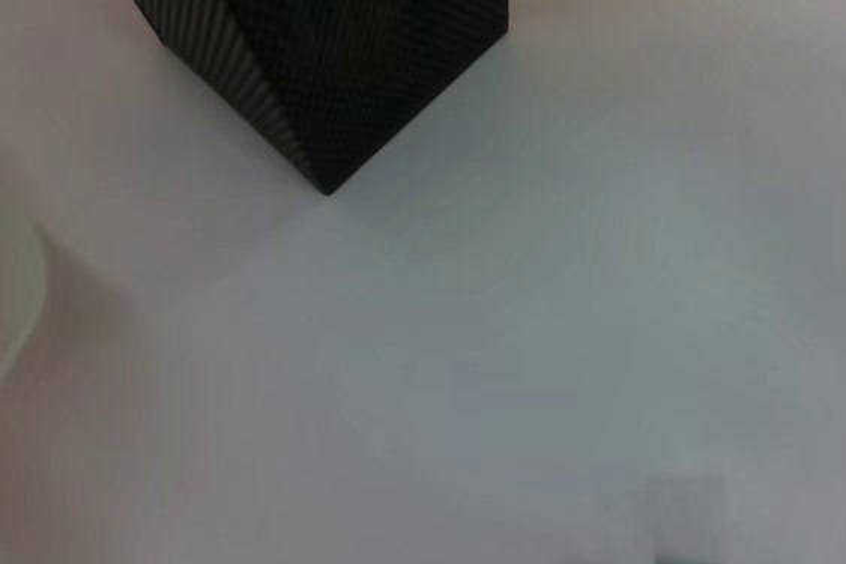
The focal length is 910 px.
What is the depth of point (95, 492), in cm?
21.8
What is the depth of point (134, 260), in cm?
23.8
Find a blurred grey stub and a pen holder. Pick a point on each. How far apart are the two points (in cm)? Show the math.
Blurred grey stub: at (688, 549), depth ≈ 20.8 cm
Pen holder: at (346, 15), depth ≈ 18.9 cm
Offset across the image ≈ 13.8 cm
Depth offset = 20.8 − 18.9 = 1.9 cm
Total distance = √(offset across the image² + depth offset²) = √(13.8² + 1.9²) = 13.9 cm
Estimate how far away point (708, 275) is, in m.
0.230
